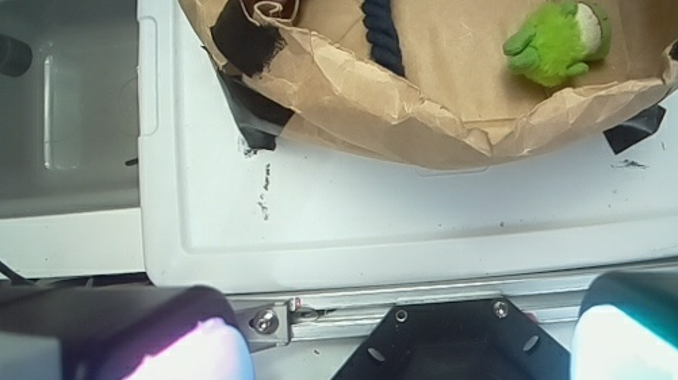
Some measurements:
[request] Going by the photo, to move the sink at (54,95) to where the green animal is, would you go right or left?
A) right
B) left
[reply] A
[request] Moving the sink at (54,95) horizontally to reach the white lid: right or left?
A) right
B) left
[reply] A
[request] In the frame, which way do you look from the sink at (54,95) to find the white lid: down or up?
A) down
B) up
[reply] A
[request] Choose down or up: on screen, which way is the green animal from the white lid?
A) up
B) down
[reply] A
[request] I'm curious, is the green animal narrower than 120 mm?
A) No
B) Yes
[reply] B
